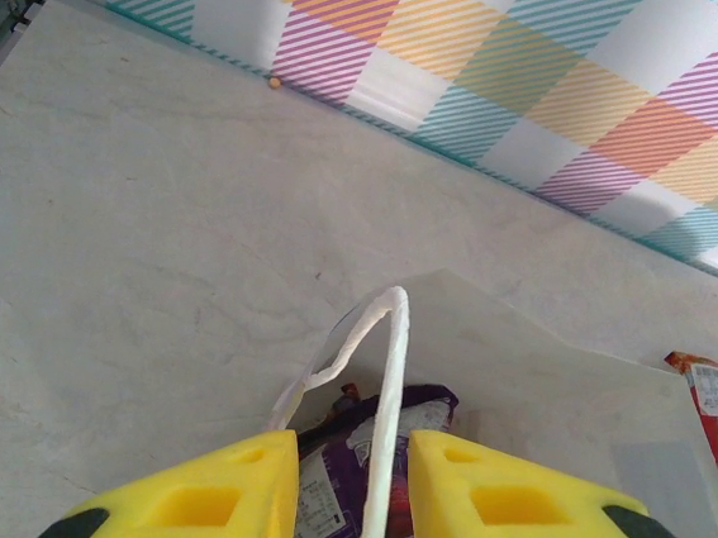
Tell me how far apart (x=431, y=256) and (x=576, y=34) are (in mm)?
242

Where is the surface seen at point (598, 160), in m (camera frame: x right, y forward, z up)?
(0.273, 0.569, 0.124)

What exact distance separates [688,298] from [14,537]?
2.455 feet

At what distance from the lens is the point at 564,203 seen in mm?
641

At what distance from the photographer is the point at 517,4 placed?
0.43m

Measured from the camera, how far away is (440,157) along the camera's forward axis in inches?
22.88

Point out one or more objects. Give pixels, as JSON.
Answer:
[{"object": "purple packet", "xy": [345, 463]}]

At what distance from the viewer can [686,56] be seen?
1.458 ft

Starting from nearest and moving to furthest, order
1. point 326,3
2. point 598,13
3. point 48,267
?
point 48,267 → point 598,13 → point 326,3

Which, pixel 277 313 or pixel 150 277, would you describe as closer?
pixel 150 277

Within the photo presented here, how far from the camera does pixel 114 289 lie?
1.266 feet

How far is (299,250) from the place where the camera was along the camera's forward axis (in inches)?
18.18

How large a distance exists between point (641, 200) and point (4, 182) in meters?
0.67

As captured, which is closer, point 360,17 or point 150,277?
point 150,277

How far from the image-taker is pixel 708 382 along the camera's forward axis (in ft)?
1.73

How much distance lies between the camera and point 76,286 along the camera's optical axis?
37.6 centimetres

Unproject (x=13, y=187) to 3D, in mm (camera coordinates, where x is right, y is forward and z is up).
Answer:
(-273, 384, 64)

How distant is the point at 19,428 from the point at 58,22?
1.193ft
